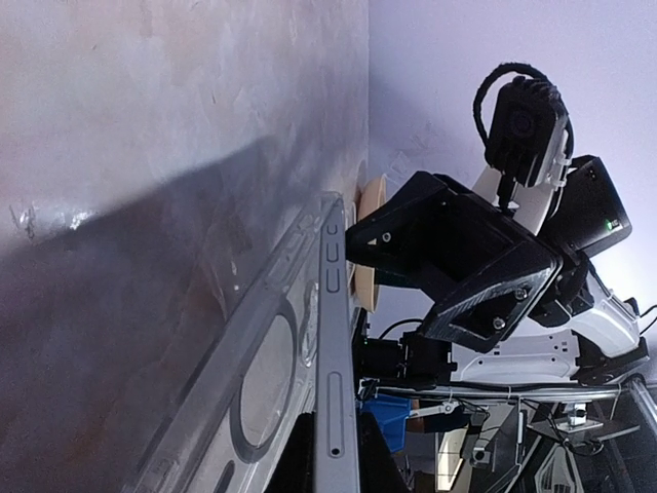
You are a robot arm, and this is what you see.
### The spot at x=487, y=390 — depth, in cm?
around 74.7 centimetres

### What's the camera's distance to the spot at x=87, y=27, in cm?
around 5.2 centimetres

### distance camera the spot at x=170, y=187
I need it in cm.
around 9.0 centimetres

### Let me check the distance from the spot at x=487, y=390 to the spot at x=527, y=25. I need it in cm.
around 77.0 centimetres

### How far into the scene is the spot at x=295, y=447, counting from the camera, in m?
around 0.074 metres

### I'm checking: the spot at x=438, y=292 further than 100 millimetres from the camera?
yes

